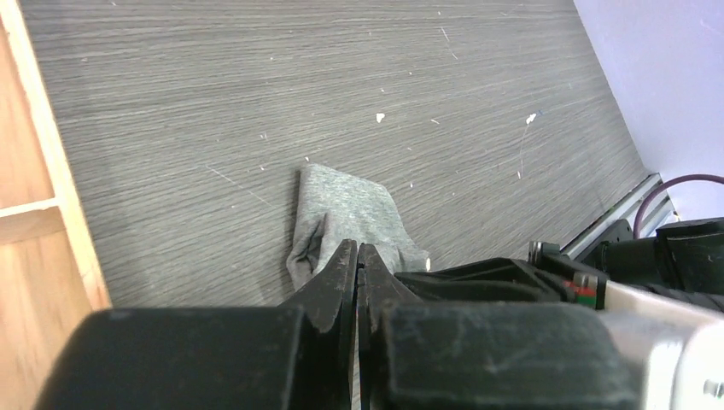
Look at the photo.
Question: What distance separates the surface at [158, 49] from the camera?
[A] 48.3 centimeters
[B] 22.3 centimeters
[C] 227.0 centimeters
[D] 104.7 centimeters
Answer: B

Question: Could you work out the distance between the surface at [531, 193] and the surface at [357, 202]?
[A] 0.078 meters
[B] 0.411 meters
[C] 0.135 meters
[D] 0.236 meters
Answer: D

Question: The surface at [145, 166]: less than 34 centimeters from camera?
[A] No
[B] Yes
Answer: B

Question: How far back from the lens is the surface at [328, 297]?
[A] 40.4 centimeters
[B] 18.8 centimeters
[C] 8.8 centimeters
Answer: C

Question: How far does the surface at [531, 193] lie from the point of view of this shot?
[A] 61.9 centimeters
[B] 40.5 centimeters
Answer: B

